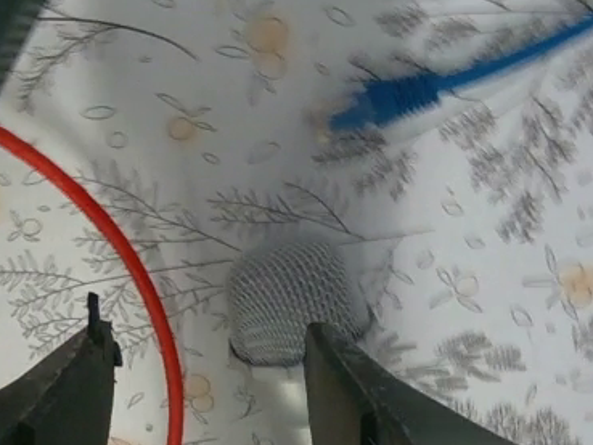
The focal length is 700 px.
Please tell me the depth of point (73, 190) as seen from the camera.

21.5 centimetres

Estimate how far from the lens point (376, 63) is.

24.0 centimetres

Along the viewing direction, how far away is point (10, 326)?

25.0 centimetres

distance point (421, 21) and point (388, 204)

6.2 centimetres

How far off is point (563, 84) from whoever took this picture?

24.7 centimetres

